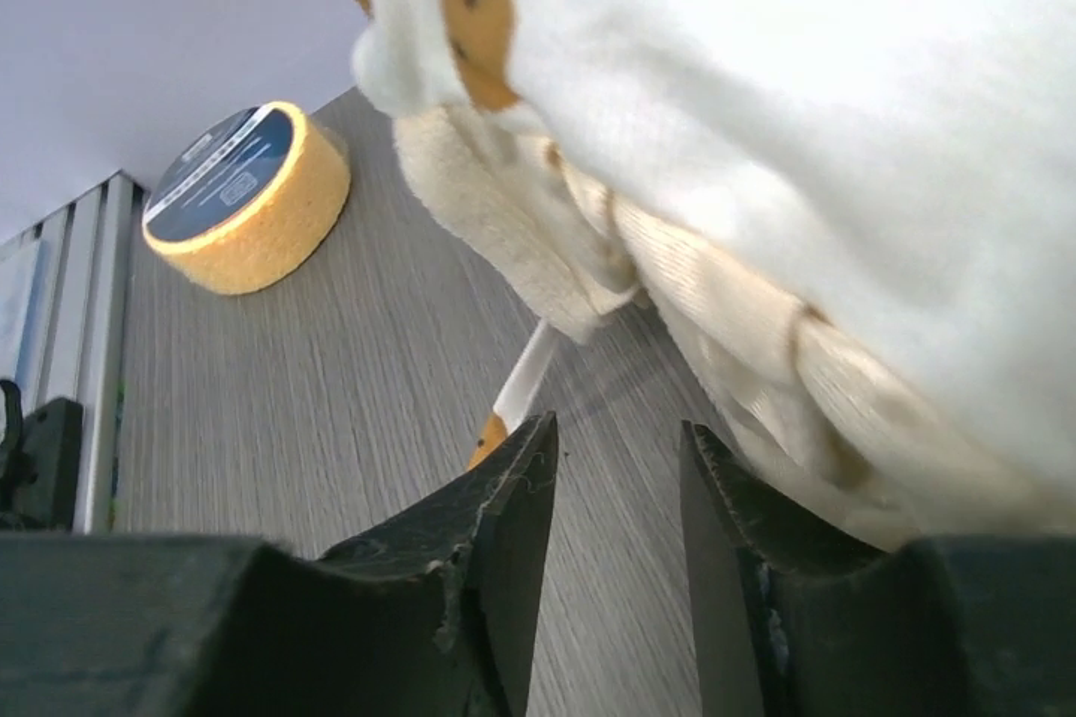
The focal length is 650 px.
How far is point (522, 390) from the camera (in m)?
0.233
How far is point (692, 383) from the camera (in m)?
0.230
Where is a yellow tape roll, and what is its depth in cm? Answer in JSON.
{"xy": [244, 208], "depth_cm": 31.5}
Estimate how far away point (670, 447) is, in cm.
22.1
